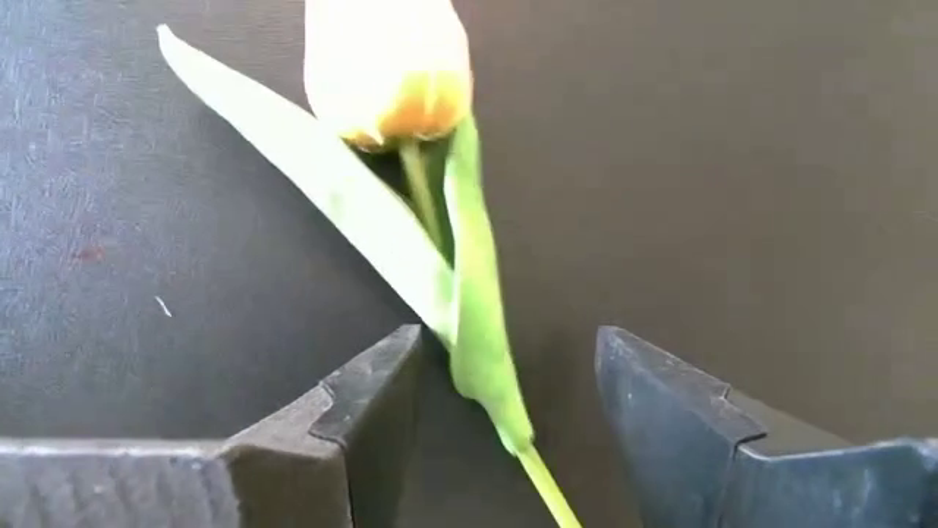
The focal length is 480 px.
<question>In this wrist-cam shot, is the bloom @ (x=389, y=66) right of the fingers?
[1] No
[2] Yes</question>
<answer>[1]</answer>
